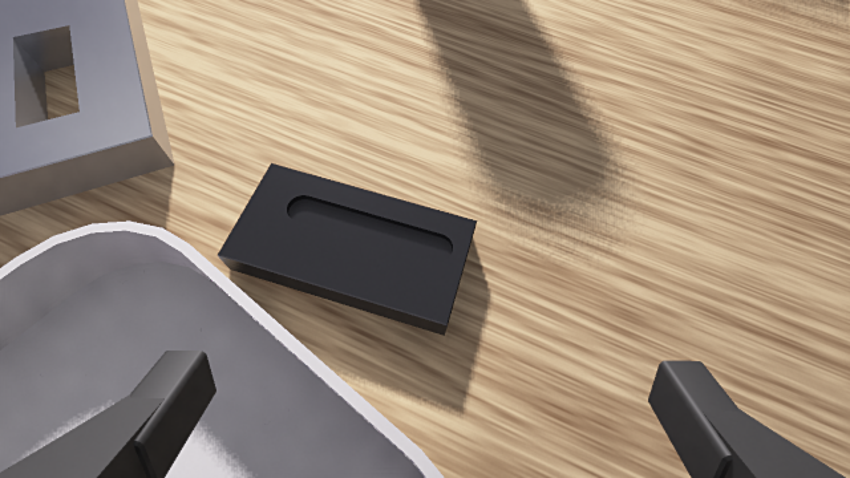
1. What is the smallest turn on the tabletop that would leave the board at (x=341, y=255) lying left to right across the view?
17°
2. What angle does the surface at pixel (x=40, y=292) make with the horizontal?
90°
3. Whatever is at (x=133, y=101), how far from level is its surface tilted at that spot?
0°
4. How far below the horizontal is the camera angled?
63°
